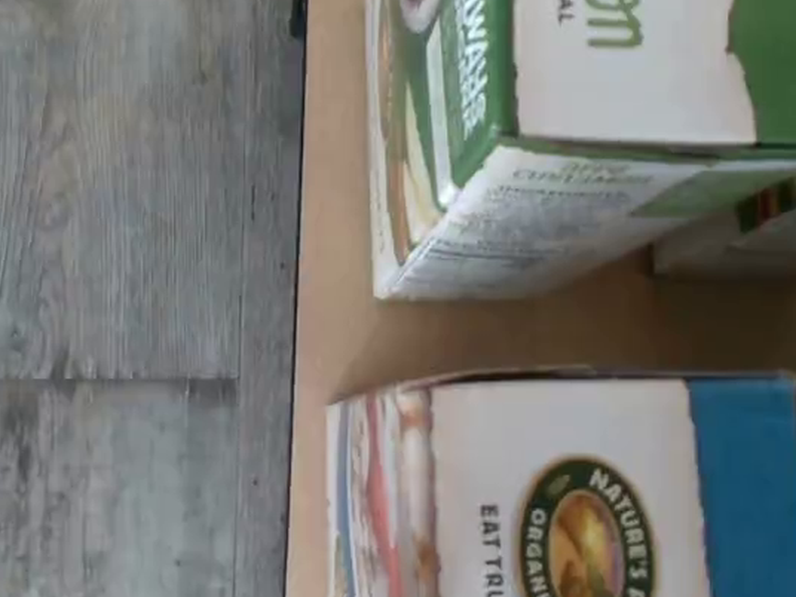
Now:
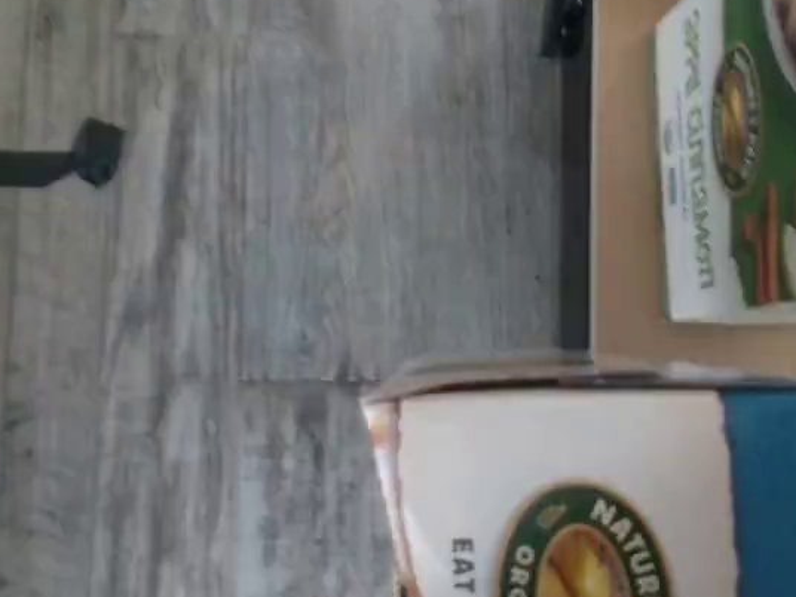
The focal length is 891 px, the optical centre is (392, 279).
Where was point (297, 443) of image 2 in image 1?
[1, 448]
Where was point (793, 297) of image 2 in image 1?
[411, 242]
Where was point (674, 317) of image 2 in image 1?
[376, 294]
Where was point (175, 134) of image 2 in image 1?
out of view
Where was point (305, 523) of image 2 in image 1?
[5, 538]
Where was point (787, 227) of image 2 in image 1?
[404, 165]
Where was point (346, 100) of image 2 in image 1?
[78, 75]
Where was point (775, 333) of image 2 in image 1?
[488, 313]
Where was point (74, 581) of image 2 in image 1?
out of view
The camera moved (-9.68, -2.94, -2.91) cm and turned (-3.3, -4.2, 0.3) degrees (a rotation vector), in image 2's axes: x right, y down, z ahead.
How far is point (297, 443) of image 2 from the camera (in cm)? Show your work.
In image 1: (1, 448)
Lens distortion: small
Corrected for the turn = (1, 448) rotated by (3.3, 4.2, -0.3) degrees = (80, 393)
Shift in x = 80 - 297 = -217 px
Pixels from centre = 80 - 392 = -312 px
Depth = (focal length * move right - pixels from centre * move ahead) / shift = (891 * (-9.68) - (-312) * (-2.91)) / (-217) = (-8624.88 - 907.92) / (-217) = -9532.8 / (-217) = 43.9 cm
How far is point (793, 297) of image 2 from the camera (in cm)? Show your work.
In image 1: (411, 242)
Lens distortion: small
Corrected for the turn = (411, 242) rotated by (3.3, 4.2, -0.3) degrees = (476, 190)
Shift in x = 476 - 793 = -317 px
Pixels from centre = 476 - 392 = 84 px
Depth = (focal length * move right - pixels from centre * move ahead) / shift = (891 * (-9.68) - 84 * (-2.91)) / (-317) = (-8624.88 - (-244.44)) / (-317) = -8380.44 / (-317) = 26.4 cm
